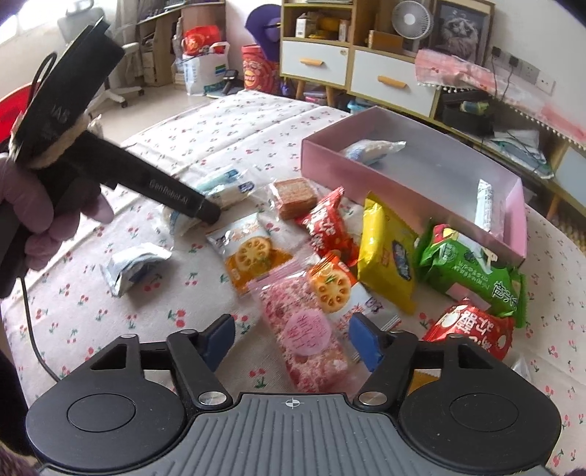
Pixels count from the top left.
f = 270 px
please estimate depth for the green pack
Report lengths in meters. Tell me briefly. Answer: It's 0.177 metres away.
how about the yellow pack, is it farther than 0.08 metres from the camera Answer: yes
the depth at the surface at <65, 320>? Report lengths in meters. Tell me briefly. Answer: The camera is 0.167 metres from the surface at <65, 320>.
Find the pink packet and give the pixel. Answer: <308, 330>
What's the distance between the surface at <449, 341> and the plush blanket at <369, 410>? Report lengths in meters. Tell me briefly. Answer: I can't find the plush blanket in this picture.
